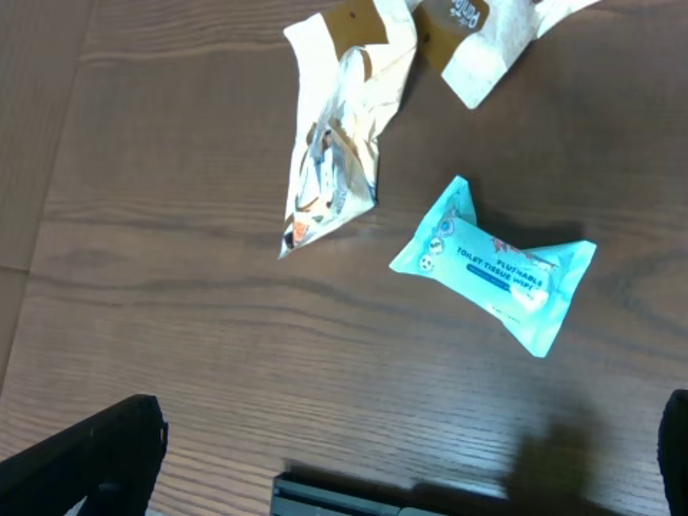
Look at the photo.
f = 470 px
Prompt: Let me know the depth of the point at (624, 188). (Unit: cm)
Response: Looking through the camera, the point at (624, 188) is about 32.2 cm away.

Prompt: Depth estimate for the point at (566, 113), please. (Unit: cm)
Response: The point at (566, 113) has a depth from the camera of 34.8 cm.

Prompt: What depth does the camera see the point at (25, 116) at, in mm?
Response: The point at (25, 116) has a depth from the camera of 529 mm.

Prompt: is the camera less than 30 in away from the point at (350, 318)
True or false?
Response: true

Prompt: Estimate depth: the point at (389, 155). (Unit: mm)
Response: The estimated depth of the point at (389, 155) from the camera is 400 mm.

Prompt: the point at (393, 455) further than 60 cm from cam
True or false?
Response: false

